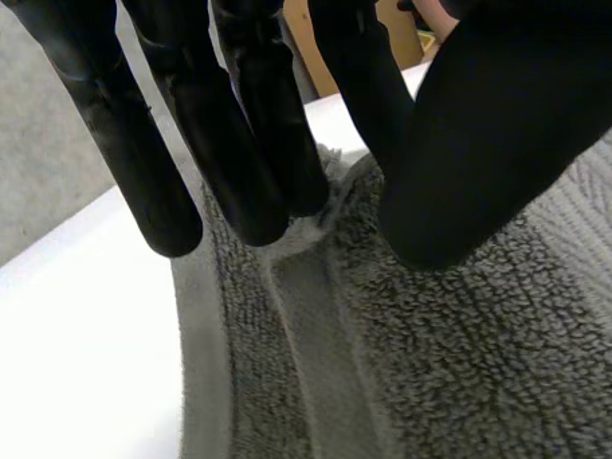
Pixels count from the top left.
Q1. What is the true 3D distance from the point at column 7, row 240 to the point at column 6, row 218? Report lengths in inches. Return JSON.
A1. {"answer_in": 1.2}

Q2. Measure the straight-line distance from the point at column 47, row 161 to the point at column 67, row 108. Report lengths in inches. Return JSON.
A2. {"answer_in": 3.6}

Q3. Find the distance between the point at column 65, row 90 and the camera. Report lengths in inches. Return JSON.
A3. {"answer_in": 30.7}

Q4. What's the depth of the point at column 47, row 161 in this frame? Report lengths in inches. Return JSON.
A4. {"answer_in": 29.1}

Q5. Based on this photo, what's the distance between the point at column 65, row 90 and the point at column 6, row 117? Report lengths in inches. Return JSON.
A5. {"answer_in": 4.0}

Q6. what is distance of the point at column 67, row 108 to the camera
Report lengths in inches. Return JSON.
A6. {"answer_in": 30.6}

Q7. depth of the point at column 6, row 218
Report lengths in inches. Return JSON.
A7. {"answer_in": 26.9}

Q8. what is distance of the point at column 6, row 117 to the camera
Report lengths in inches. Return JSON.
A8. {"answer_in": 27.7}

